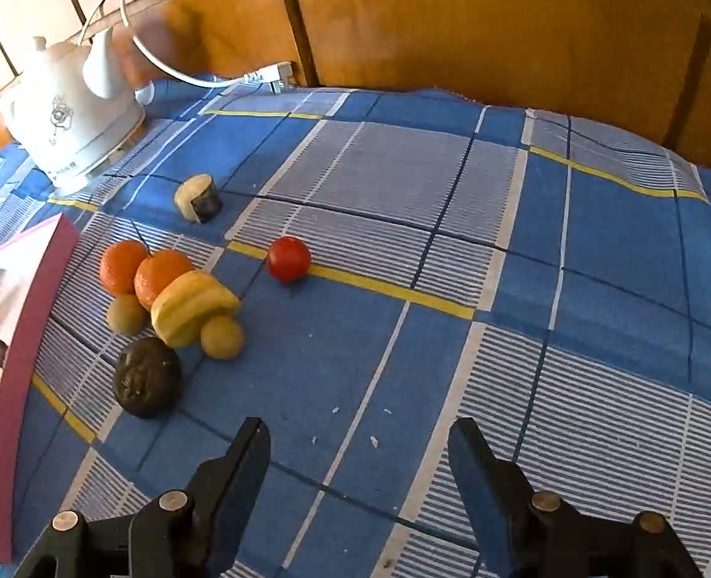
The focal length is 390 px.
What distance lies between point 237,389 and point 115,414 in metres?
0.084

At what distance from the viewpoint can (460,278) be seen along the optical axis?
20.9cm

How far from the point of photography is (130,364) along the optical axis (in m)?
0.182

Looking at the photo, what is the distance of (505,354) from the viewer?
0.180 m

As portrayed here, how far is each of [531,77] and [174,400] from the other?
0.379 m

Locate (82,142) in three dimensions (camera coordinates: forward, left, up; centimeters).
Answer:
(32.5, 29.7, 16.7)

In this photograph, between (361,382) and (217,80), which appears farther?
(217,80)

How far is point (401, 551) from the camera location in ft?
0.443

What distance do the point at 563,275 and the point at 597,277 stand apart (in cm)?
2.3

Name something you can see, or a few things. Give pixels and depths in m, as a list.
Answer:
- red tomato (288, 258): 0.214 m
- dark round fruit (148, 377): 0.178 m
- yellow fruit (191, 307): 0.187 m

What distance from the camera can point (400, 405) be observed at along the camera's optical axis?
17.5 cm

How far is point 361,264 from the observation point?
0.226 metres

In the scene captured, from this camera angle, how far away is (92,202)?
325mm

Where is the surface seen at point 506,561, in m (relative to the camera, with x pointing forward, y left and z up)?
(0.057, -0.029, -0.052)

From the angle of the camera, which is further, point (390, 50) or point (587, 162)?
point (390, 50)

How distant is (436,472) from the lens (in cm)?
15.3

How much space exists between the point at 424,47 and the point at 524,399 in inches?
12.60

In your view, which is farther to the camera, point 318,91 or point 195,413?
point 318,91
